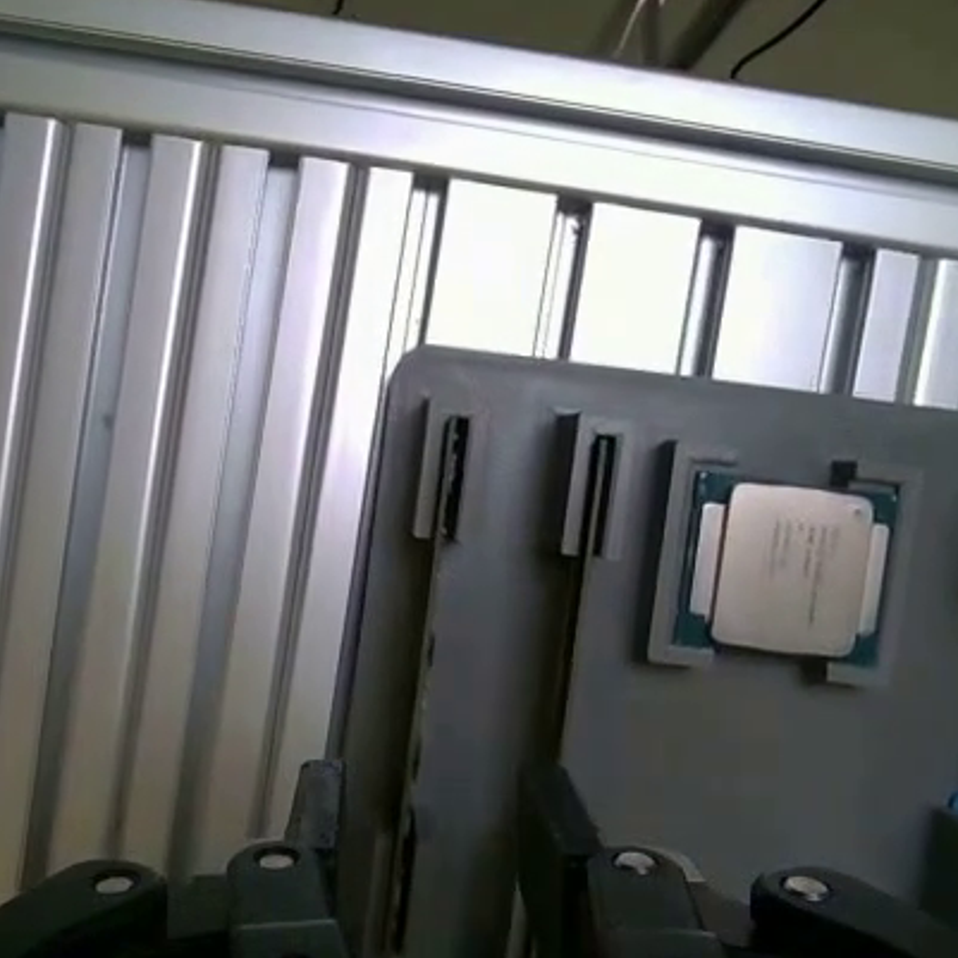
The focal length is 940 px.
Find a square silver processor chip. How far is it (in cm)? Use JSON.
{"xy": [796, 550], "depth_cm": 23.7}
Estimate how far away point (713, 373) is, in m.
0.255
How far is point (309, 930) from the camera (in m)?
0.089
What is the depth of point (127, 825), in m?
0.259
